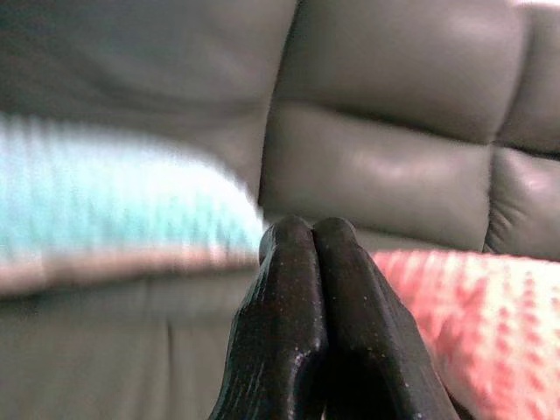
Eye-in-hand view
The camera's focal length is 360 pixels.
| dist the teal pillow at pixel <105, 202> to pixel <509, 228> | 87.6 cm |
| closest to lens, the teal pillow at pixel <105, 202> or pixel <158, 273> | The teal pillow at pixel <105, 202> |
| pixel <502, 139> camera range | 84.9 cm |
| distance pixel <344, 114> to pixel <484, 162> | 36.6 cm |
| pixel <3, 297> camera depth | 28.8 cm |
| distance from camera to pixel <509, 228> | 82.5 cm |
